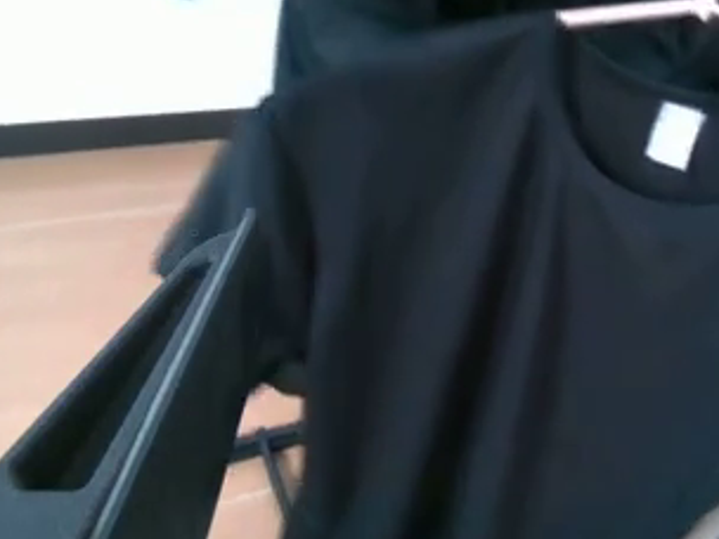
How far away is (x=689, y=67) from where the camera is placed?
407 mm

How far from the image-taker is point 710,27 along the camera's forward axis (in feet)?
1.281

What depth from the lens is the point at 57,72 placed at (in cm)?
179.1

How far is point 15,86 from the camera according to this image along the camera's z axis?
1790mm

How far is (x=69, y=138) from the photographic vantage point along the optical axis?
1.872 metres

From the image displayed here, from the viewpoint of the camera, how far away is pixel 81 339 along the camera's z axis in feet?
4.894

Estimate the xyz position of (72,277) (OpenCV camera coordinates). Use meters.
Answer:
(-0.547, 0.018, 1.605)

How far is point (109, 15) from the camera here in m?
1.743

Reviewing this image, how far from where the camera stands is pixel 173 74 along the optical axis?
6.123ft

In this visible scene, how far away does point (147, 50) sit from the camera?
1.816 m

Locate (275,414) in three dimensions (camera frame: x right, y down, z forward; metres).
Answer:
(-0.142, 0.263, 1.412)
